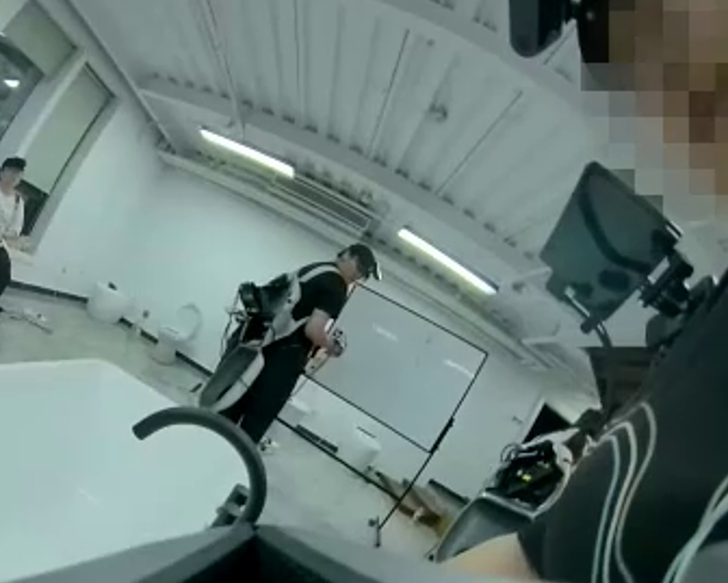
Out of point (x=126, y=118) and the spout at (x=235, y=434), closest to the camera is the spout at (x=235, y=434).
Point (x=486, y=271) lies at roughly 12.3ft from the camera.
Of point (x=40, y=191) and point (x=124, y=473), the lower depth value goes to point (x=124, y=473).
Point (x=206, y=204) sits 13.4ft from the camera.
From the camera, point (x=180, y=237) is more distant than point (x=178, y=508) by 10.2ft.
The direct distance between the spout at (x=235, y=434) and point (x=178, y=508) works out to 2.9ft.
